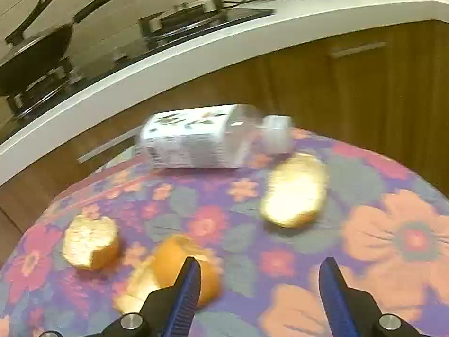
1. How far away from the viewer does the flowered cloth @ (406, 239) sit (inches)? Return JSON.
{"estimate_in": 8.3}
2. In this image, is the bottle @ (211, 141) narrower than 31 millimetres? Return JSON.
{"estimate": false}
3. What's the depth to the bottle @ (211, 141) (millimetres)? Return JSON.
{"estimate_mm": 295}
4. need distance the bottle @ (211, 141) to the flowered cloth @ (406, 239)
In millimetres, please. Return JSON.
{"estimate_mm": 207}
